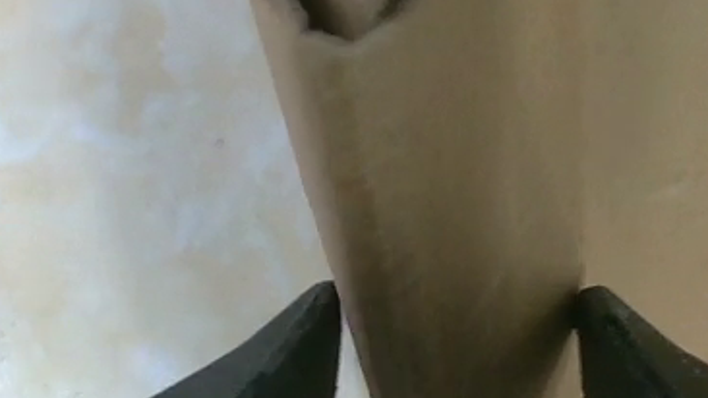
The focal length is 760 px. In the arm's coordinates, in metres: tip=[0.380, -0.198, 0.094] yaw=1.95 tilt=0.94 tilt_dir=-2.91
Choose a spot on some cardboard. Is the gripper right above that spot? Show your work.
Cardboard: at (693, 33)
Where the gripper would land: (469, 307)
Error right in the image ≈ 0.050 m
Error up in the image ≈ 0.058 m
Image right, in the arm's axes = (cos(yaw), sin(yaw)) = (cos(1.95), sin(1.95)) = (-0.370, 0.929)
Image up, in the arm's axes = (-sin(yaw), cos(yaw)) = (-0.929, -0.370)
Move = error right × image right + error up × image up = 0.050 × (-0.370, 0.929) + 0.058 × (-0.929, -0.370) = (-0.072, 0.025) m
Target = tip + move = (0.380, -0.198) + (-0.072, 0.025) = (0.308, -0.173) m
Length of the move = √((-0.072)² + 0.025²) = 0.076 m
Lined up (within 0.02 m)? 0.076 ≥ 0.02, so no
